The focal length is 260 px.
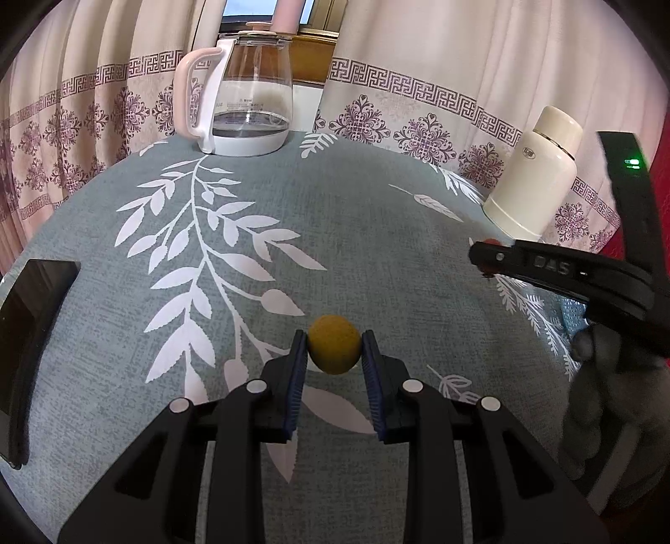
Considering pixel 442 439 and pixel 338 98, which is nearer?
pixel 442 439

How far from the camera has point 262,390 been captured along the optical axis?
7.4cm

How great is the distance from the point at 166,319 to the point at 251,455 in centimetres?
11.5

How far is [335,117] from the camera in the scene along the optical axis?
44.1cm

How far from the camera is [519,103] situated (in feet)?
1.267

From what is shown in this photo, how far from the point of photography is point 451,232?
28.2cm

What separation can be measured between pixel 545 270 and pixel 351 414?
0.122m

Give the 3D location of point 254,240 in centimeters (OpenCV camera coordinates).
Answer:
(-6.2, -2.7, 19.8)

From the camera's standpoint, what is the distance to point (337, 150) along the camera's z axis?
15.52 inches

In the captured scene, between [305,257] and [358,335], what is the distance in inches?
3.81

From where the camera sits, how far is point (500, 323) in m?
0.194

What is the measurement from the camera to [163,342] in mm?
119

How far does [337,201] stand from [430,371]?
197 millimetres

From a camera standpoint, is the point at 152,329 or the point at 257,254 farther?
the point at 257,254

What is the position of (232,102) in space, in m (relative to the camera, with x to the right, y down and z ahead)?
(-0.137, -0.235, 0.275)

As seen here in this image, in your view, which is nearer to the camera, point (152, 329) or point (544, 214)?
point (152, 329)

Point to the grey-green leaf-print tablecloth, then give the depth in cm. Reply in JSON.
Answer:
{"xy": [356, 234], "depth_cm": 23.7}

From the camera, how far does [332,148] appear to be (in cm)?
39.6

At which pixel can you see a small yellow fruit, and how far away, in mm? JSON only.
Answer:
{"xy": [334, 349], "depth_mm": 110}
